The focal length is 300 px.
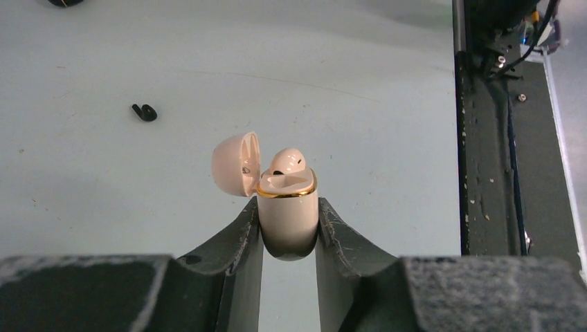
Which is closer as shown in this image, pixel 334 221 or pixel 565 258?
pixel 334 221

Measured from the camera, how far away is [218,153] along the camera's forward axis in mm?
111

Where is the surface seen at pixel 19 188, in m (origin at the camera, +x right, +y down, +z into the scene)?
(-0.264, 0.021, 0.281)

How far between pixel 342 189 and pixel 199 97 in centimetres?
19.0

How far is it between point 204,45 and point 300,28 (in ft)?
0.41

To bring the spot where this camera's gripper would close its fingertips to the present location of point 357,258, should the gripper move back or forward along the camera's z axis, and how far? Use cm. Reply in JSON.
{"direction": "back", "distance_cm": 7.5}

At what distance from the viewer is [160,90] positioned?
336mm

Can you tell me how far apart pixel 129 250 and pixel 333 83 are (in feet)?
0.93

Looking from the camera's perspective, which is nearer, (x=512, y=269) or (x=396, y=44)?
(x=512, y=269)

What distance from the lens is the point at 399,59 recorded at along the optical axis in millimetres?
388

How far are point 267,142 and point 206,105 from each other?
0.269ft

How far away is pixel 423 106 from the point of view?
1.192ft

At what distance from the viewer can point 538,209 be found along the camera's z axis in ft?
1.05

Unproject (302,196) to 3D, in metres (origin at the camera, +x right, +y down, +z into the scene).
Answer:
(0.002, 0.010, 0.101)

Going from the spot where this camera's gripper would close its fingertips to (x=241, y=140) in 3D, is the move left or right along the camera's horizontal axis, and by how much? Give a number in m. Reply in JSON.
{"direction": "left", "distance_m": 0.019}

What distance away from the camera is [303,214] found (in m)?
0.10

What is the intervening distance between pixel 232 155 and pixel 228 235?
3.0 cm

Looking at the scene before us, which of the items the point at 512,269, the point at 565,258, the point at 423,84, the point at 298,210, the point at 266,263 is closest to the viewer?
the point at 512,269

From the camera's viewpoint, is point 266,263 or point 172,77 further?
point 172,77

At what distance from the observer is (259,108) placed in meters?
0.34

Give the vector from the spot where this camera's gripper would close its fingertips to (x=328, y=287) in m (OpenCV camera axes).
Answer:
(0.011, 0.014, -0.068)

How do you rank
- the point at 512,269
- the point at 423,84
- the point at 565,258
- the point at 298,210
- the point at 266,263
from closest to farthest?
the point at 512,269 < the point at 298,210 < the point at 266,263 < the point at 565,258 < the point at 423,84

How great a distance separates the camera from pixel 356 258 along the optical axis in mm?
75

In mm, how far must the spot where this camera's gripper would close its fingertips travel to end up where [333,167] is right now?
178

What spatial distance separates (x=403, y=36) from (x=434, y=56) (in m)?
0.05

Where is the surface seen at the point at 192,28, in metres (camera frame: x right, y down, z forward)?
(-0.131, -0.175, 0.373)

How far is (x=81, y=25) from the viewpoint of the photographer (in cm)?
35.9
